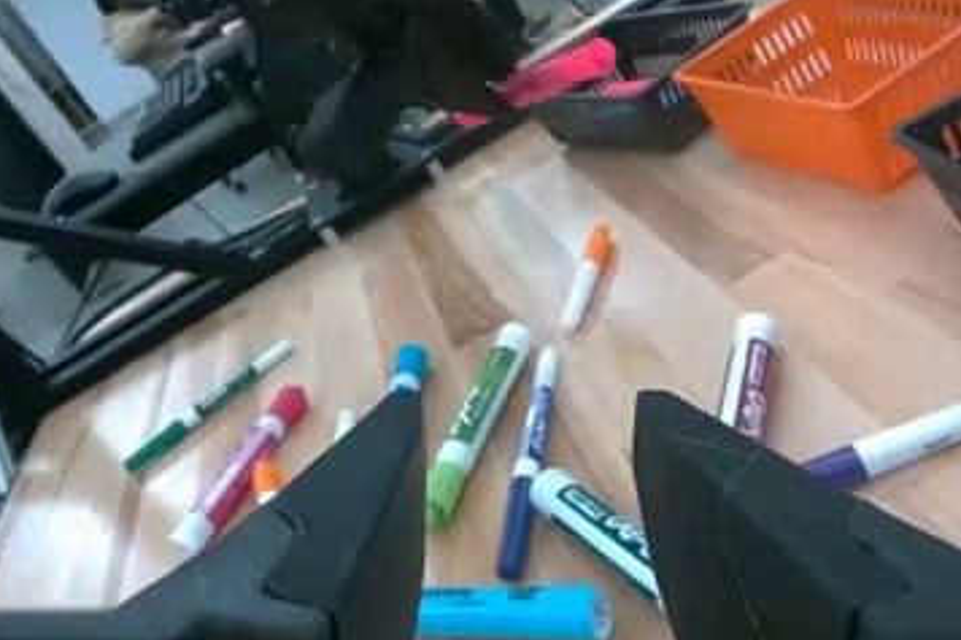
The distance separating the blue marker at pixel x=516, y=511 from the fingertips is 251mm.
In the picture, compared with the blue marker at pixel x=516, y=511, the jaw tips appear higher.
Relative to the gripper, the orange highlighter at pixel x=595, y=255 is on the right.
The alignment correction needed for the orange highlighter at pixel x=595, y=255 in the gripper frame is 71mm right and 109mm down.
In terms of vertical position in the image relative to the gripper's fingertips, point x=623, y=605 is further down.
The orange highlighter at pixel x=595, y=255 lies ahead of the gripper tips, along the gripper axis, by 362mm.
